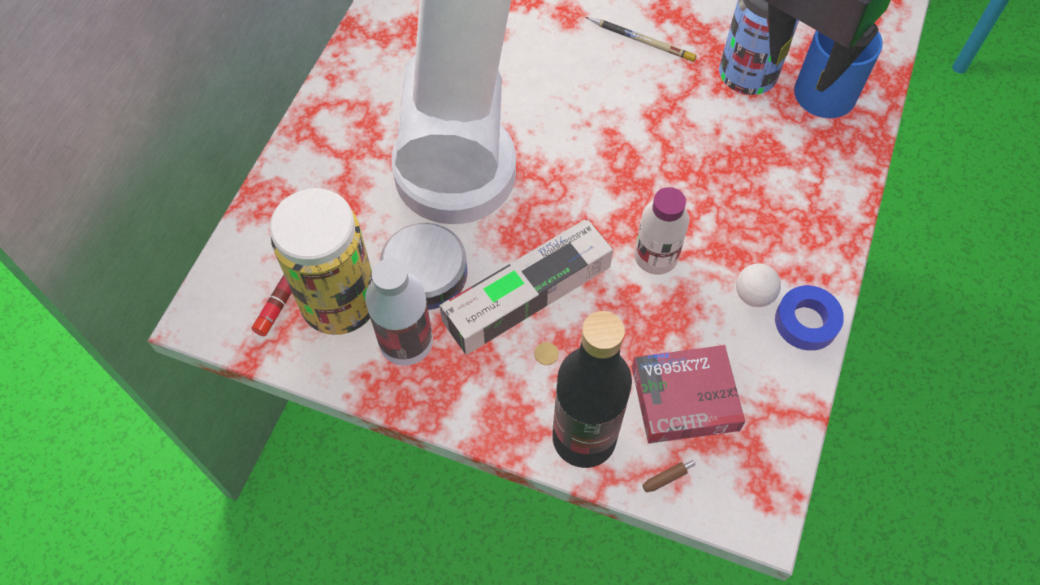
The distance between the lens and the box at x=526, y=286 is 36.8 in.
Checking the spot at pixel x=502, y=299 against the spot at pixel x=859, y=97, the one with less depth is the spot at pixel x=502, y=299.
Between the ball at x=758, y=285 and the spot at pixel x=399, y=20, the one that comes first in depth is the ball at x=758, y=285.
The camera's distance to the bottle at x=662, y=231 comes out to 36.1 in.
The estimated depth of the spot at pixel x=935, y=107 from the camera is 73.9 in.
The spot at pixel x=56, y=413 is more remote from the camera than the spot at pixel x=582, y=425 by 31.2 in.
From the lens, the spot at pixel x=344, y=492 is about 60.1 in away.
